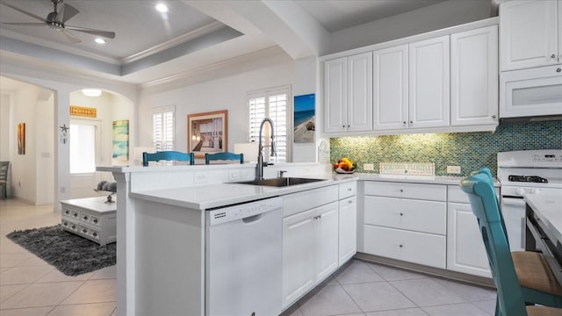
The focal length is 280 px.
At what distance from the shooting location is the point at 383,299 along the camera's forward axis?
2309 millimetres

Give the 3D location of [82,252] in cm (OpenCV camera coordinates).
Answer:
(-231, 110, 327)

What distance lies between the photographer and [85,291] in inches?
95.0

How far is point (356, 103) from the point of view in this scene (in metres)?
3.39

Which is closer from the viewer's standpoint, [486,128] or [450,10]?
[486,128]

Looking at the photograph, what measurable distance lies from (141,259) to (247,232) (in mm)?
679

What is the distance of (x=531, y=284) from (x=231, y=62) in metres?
4.91

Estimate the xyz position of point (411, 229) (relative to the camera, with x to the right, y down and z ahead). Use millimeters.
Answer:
(1298, 712, 2795)

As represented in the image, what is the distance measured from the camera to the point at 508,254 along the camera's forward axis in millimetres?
885

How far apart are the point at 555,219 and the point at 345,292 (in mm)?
1733

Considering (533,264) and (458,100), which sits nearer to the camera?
(533,264)

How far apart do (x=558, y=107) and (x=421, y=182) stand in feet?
4.06

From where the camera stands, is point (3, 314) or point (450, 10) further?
point (450, 10)

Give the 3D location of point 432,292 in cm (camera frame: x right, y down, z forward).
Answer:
(131, 117, 243)

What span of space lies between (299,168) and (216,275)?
6.18 feet

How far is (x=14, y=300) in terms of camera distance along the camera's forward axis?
2.26 m

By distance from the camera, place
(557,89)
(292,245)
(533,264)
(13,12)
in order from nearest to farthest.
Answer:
(533,264) < (292,245) < (557,89) < (13,12)

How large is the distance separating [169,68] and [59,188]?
10.8 ft

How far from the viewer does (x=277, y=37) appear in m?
3.31

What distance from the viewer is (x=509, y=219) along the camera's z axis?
238 cm

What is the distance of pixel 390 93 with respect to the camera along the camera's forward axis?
3.18m

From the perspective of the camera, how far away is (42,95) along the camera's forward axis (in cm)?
645

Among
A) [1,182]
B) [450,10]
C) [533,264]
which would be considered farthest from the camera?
[1,182]
